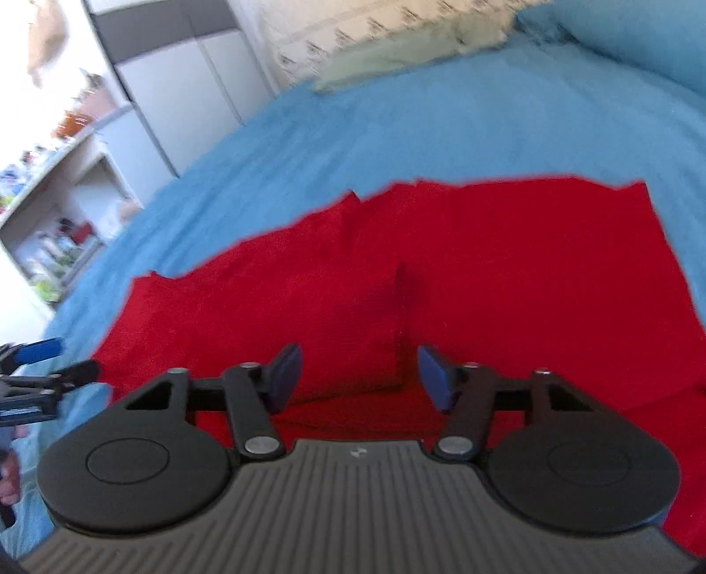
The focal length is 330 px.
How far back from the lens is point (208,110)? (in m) Estimated at 1.081 m.
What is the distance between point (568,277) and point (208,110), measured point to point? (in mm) Estimated: 1344 mm.
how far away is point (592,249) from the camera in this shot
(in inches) It's about 6.5 in away.
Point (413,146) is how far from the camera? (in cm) Point (413,146) sits about 38.5 cm away.
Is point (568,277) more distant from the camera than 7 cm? Yes
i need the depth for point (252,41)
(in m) Approximately 1.315 m.
